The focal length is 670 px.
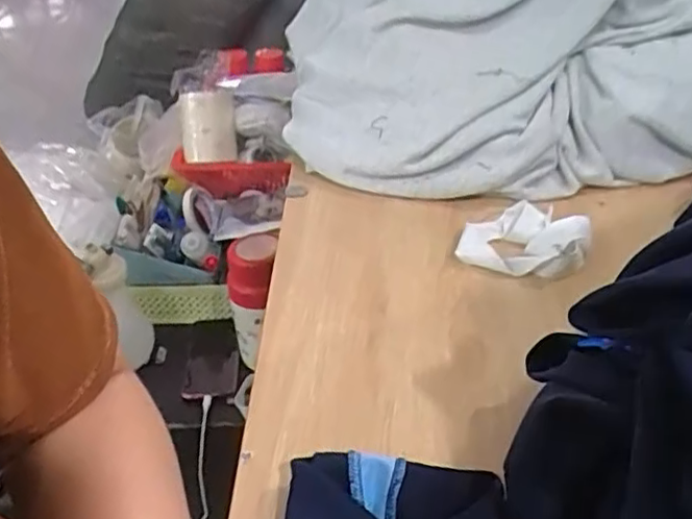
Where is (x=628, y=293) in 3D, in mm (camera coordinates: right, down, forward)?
(133, 16, 314)

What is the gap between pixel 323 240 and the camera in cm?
66.6

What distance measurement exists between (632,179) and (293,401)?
45.1 cm

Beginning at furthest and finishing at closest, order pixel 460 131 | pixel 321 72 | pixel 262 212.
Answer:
pixel 262 212, pixel 321 72, pixel 460 131

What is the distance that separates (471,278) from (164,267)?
1.990ft

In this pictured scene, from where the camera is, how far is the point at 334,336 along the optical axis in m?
0.548

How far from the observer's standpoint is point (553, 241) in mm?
601

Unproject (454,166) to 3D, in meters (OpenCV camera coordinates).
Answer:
(0.112, -0.096, 0.692)

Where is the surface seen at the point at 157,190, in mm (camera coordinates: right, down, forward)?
(-323, -119, 1153)

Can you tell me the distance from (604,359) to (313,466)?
18.9 centimetres

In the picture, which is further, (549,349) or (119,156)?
(119,156)

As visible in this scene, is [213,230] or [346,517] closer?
[346,517]

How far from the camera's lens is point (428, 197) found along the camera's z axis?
72.3 centimetres

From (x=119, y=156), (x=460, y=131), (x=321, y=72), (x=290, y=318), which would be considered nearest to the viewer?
(x=290, y=318)

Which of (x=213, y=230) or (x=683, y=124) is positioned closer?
(x=683, y=124)

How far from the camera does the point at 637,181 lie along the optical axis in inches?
28.40

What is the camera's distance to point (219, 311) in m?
1.073

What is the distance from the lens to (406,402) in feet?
1.620

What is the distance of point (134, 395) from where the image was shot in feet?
1.113

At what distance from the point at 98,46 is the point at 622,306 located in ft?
7.372

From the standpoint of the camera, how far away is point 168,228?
1.117 metres

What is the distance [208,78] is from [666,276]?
113.6cm
